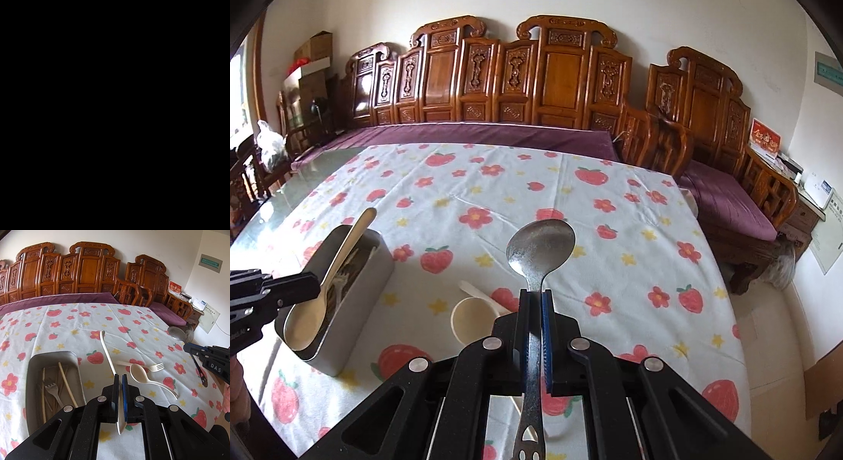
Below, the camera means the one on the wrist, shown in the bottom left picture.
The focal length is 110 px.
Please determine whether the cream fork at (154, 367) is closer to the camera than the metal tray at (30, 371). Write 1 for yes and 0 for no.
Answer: 0
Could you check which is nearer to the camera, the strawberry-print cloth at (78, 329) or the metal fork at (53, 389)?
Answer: The metal fork is closer to the camera.
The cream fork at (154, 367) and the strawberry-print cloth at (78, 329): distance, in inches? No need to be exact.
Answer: 12 inches
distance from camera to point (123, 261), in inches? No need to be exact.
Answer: Looks like 42 inches.
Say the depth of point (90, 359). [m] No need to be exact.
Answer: I'd estimate 0.30 metres.
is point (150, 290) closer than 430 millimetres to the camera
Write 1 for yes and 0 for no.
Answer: 0
